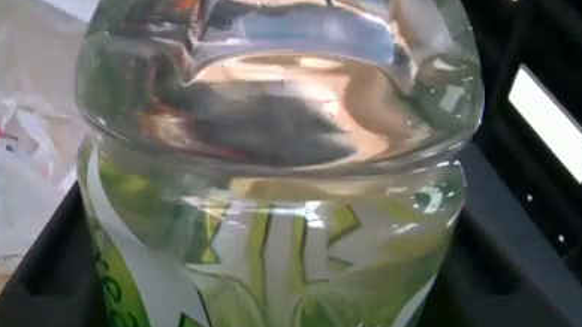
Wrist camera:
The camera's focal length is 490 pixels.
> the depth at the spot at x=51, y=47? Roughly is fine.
38 centimetres
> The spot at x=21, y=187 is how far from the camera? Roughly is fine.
22 centimetres
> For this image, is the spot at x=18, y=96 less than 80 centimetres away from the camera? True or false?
True
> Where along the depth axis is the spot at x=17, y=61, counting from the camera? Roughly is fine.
37 centimetres
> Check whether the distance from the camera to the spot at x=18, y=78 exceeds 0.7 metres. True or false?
False
